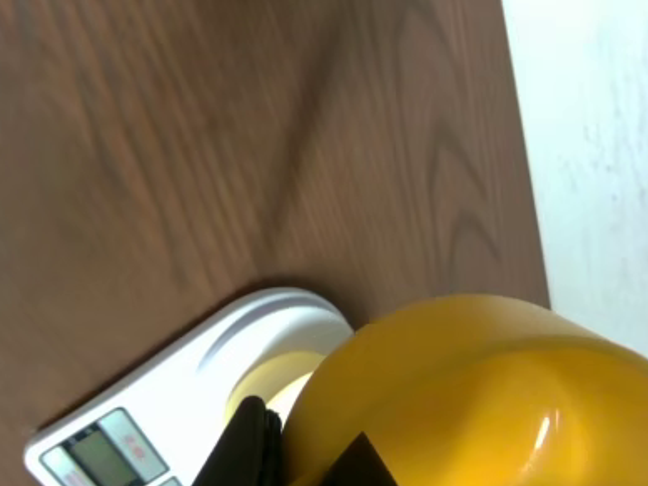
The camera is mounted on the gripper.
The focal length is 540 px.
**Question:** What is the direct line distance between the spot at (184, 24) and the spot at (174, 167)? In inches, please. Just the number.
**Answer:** 3.2

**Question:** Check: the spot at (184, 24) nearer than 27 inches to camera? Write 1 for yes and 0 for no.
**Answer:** 1

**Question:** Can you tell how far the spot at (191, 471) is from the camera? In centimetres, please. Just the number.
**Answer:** 36.6

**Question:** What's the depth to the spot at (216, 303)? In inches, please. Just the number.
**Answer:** 14.4

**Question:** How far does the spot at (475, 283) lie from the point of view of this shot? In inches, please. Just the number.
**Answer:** 21.2

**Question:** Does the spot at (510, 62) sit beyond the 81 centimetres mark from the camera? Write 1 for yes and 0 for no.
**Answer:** 0

